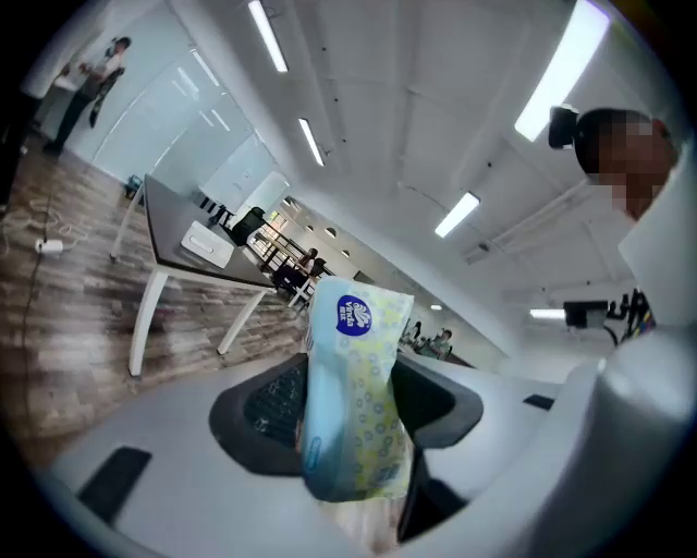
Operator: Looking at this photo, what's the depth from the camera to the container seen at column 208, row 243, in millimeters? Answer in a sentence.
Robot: The container seen at column 208, row 243 lies at roughly 623 millimeters from the camera.
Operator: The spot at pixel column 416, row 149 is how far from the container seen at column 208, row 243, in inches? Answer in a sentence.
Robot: The distance from the container seen at column 208, row 243 to the spot at pixel column 416, row 149 is 134.2 inches.
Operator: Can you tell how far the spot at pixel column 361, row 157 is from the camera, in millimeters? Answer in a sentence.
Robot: From where the picture was taken, the spot at pixel column 361, row 157 is about 3482 millimeters away.
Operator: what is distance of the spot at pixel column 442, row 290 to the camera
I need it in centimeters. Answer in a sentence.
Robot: The camera is separated from the spot at pixel column 442, row 290 by 362.2 centimeters.
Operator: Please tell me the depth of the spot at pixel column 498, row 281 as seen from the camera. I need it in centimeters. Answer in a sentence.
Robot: Seen from the camera, the spot at pixel column 498, row 281 lies at a depth of 335.8 centimeters.
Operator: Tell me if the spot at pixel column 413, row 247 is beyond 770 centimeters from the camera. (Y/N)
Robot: N
